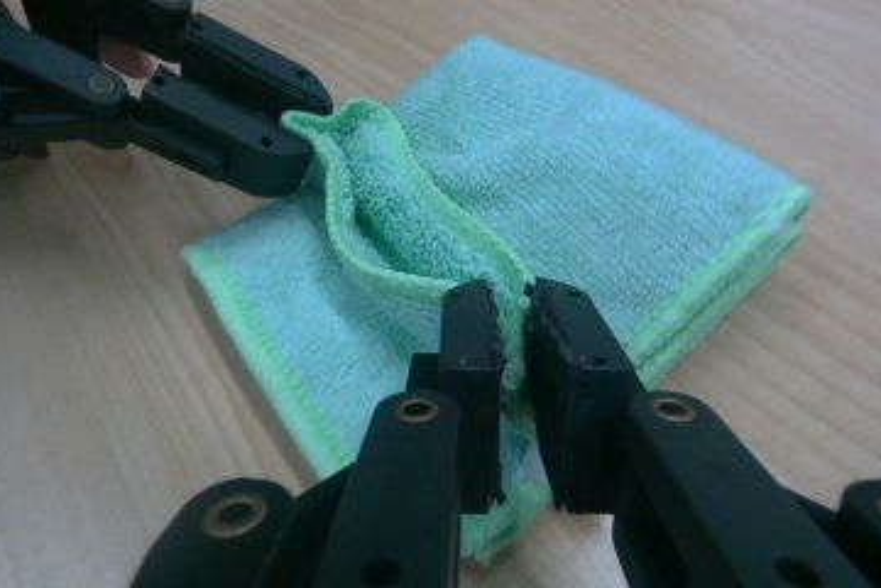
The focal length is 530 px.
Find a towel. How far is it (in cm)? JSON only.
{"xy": [520, 175], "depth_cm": 12.3}
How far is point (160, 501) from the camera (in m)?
0.122
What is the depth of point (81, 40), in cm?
14.2
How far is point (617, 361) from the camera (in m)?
0.072
